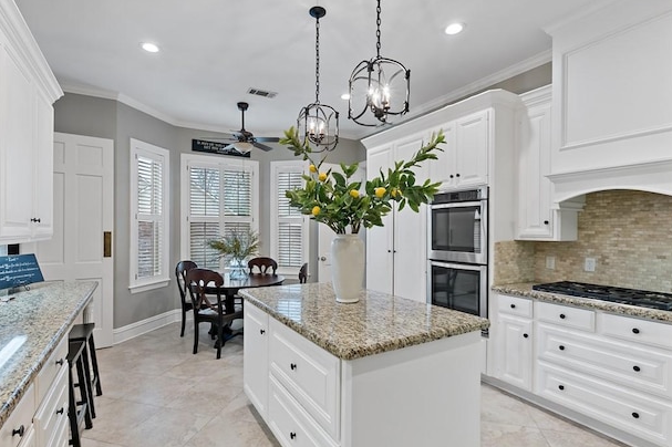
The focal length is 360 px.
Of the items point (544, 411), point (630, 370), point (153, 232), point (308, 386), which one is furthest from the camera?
point (153, 232)

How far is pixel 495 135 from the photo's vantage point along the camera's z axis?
3.01 m

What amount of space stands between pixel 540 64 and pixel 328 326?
3058mm

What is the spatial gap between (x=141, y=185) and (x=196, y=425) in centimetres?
318

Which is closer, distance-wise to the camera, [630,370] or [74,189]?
[630,370]

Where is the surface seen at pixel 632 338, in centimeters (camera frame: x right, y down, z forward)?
(184, 71, 224)

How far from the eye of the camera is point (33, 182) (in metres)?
2.52

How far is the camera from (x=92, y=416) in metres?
2.59

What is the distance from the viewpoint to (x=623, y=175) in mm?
2379

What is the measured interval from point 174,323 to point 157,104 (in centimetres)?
298

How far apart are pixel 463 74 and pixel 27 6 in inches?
141

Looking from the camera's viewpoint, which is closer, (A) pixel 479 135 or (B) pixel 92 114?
(A) pixel 479 135

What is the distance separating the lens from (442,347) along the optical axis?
64.6 inches

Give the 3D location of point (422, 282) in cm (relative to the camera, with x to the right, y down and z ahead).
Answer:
(87, 60, 362)

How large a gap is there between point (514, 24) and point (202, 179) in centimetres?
441

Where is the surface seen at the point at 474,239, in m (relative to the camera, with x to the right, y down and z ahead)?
(1.20, 0.14, 3.12)

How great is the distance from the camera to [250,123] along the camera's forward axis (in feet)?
17.4

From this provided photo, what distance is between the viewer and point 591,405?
2.44 meters

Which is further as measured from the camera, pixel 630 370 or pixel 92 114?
pixel 92 114

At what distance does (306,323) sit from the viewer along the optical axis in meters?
1.71

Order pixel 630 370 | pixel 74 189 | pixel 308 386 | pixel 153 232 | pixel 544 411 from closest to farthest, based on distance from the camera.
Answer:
pixel 308 386
pixel 630 370
pixel 544 411
pixel 74 189
pixel 153 232

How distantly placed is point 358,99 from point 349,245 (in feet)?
9.23

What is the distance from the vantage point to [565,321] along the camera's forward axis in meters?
2.58
